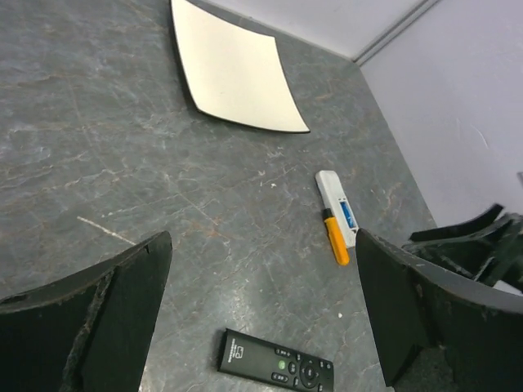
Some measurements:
Find: distance between gripper tips and the black remote located at (248, 357). Reply in plain English.
Answer: Distance is 8.5 in.
How far away along the pointing direction is the orange-handled screwdriver located at (331, 224) from the gripper fingertips? Reply in plain English.
Answer: About 7.9 in, forward only.
Does the orange-handled screwdriver located at (331, 224) lie on the left-hand or right-hand side of the gripper? Reply in plain English.
Answer: I'd say right.
